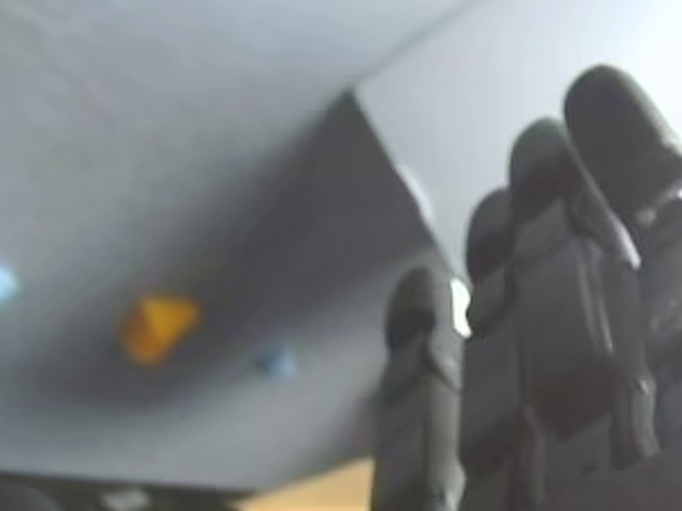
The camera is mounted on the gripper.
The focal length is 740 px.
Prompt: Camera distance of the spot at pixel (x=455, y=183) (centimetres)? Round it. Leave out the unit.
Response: 31

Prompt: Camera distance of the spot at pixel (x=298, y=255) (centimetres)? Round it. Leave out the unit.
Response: 44

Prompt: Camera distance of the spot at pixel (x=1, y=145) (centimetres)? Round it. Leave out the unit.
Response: 31

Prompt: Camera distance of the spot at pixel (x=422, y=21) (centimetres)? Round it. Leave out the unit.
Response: 34

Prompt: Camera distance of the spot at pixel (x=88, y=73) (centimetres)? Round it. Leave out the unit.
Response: 30

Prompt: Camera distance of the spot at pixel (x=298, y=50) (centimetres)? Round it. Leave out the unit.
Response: 32

